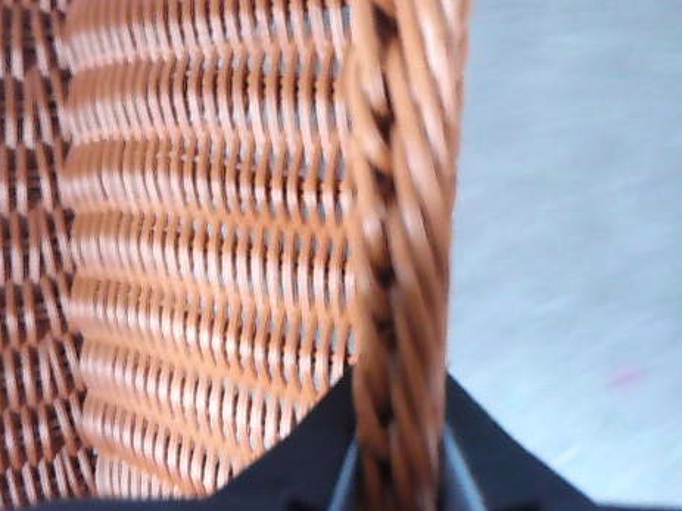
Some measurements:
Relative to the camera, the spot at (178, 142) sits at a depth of 20 cm.
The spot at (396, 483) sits 10 cm from the camera.
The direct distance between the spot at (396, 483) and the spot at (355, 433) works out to 1 cm.
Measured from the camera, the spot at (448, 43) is 8 cm away.
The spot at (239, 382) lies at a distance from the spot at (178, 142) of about 7 cm.
